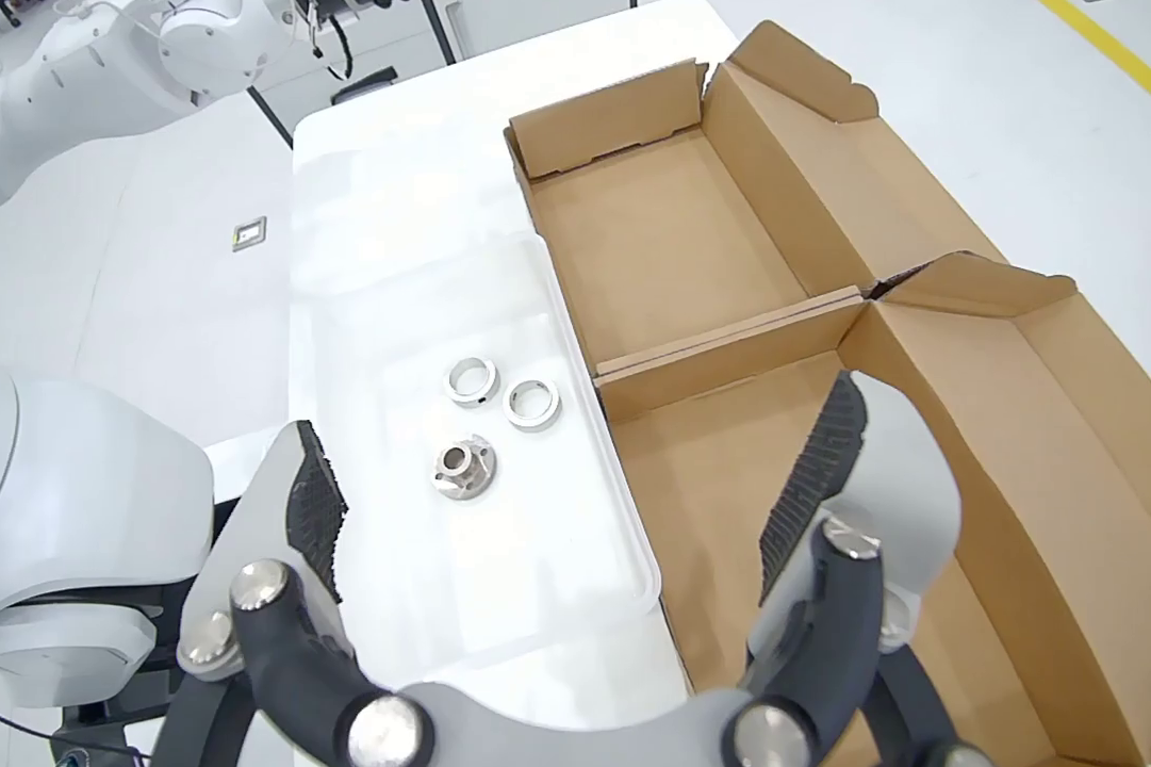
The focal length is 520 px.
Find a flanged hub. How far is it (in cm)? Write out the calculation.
Position in the image: (461, 471)
Edge pixels: (440, 492), (491, 446)
Apparent size = sqrt((491 - 440)**2 + (492 - 446)**2) = 69 px
Physical size ~ 5.4 cm
Depth = focal length * physical size / apparent size = 520 * 5.4 / 69 = 40.7 cm
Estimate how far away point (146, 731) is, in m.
0.708
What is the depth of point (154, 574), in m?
0.436
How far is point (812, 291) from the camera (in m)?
0.442
